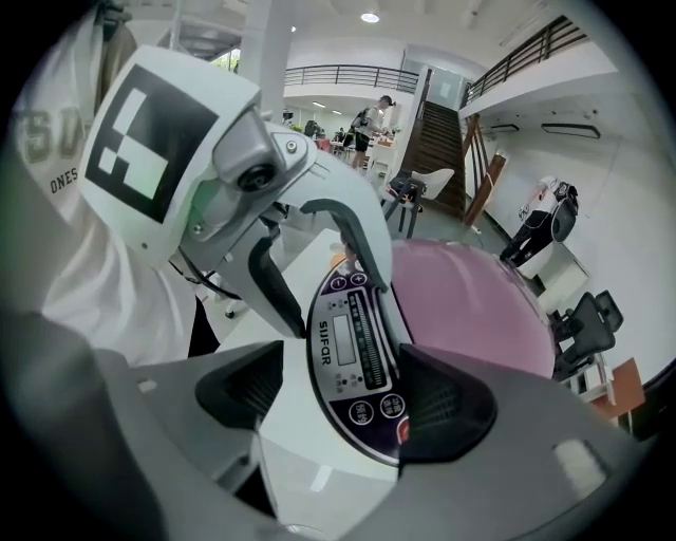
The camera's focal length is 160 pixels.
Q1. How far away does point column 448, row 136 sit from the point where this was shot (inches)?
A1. 111.9 in

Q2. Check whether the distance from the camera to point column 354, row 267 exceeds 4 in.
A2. Yes

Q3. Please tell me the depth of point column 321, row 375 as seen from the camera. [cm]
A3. 10.1 cm

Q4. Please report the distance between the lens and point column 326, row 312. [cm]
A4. 13.6 cm

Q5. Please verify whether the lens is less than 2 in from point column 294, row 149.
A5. No

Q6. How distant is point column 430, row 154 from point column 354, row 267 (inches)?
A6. 160.0 in

